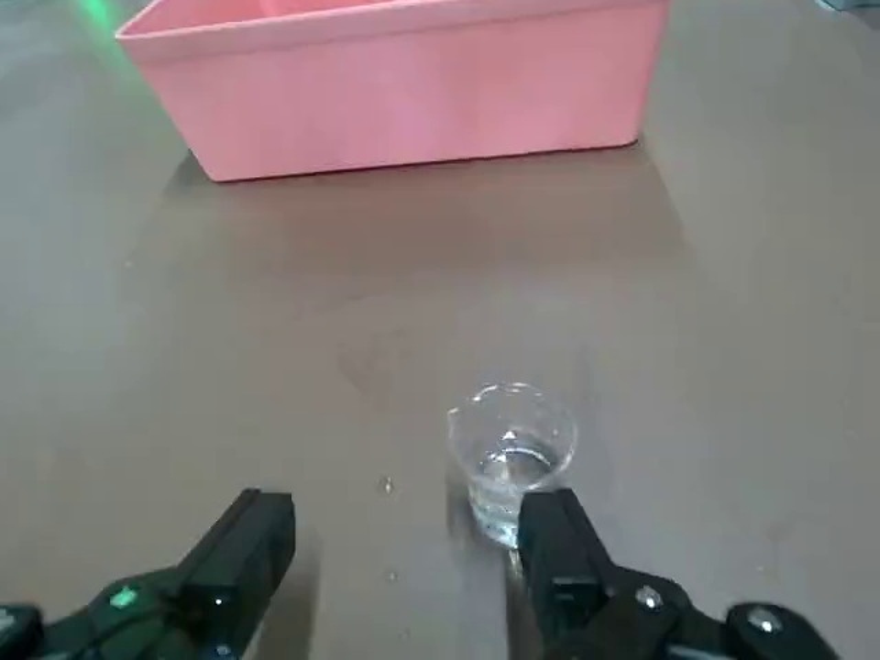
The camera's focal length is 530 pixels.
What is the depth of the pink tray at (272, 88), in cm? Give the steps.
Physical size ≈ 29.8 cm
Edges: (154, 90), (646, 90)
Size in pixels = 646 − 154 = 492 px
Distance = focal length × physical size / size in pixels = 530 × 29.8 / 492 = 32.1 cm
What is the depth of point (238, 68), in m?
0.310
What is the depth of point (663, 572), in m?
0.175
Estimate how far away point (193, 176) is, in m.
0.393
